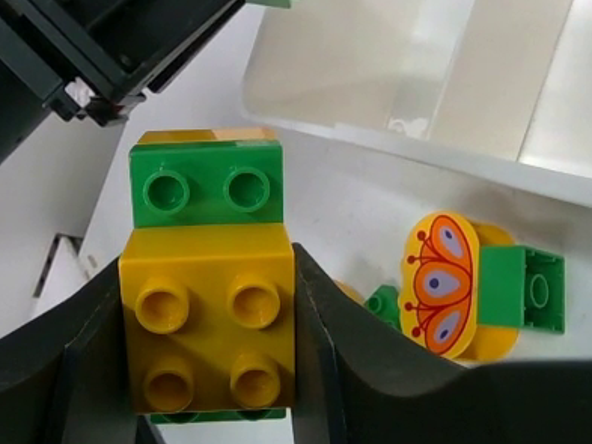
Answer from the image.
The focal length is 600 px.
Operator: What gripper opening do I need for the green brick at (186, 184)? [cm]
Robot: 1.7 cm.
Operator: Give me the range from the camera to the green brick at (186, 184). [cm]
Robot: 12.3 cm.
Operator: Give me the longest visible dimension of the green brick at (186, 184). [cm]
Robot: 3.2 cm.
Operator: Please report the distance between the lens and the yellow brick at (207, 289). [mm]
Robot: 110 mm.
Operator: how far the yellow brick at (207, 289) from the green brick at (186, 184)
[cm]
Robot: 2.4 cm.
